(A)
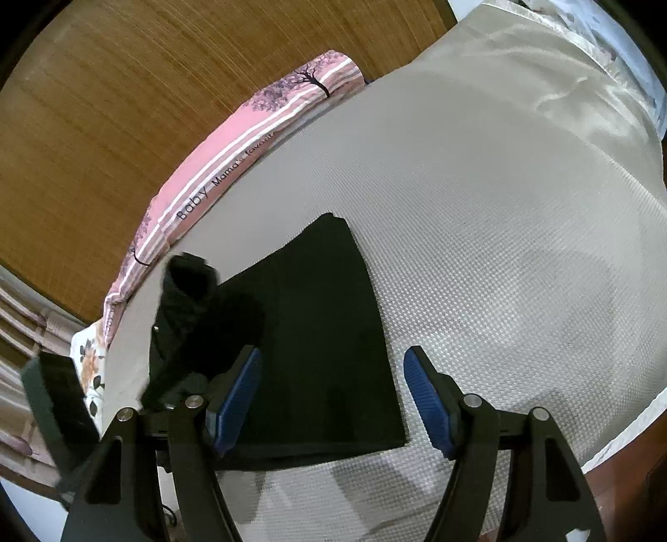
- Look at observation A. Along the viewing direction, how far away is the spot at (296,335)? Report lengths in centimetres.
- Around 21.6 cm.
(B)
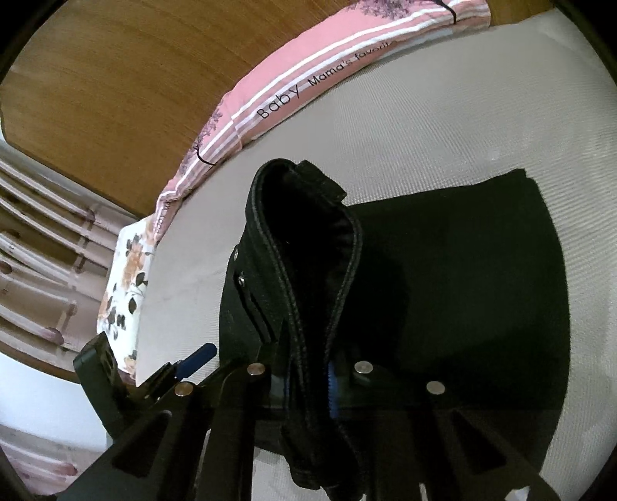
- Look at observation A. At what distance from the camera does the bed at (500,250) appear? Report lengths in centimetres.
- Around 16.2 cm.
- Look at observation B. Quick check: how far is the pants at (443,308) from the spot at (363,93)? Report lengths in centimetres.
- Around 31.1 cm.
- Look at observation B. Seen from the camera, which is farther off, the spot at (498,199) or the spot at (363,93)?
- The spot at (363,93).
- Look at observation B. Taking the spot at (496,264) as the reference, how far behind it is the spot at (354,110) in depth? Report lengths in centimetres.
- Around 15.7 cm.
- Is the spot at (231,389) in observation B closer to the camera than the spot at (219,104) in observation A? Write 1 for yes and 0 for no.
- 1
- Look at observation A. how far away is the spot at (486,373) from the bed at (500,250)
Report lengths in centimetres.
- Around 9.1 cm.
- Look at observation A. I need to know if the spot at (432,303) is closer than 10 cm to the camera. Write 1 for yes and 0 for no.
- 0
